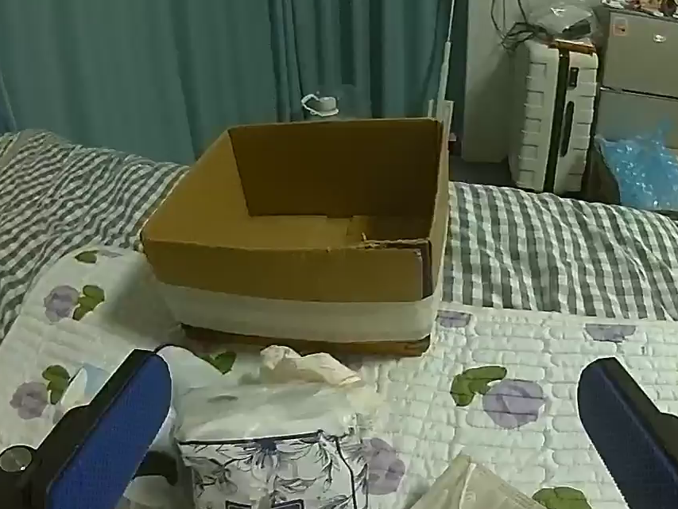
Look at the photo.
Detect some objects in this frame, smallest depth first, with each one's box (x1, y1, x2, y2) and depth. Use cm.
- brown cardboard box: [141, 119, 448, 353], 49.3 cm
- white suitcase: [508, 40, 598, 194], 162.8 cm

